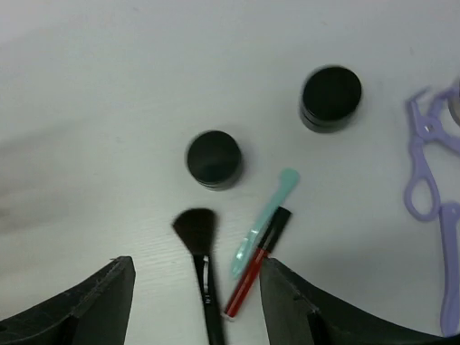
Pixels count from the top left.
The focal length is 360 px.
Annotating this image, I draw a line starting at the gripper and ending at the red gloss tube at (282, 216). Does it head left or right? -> right
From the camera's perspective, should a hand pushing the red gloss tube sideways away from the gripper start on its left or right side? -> left
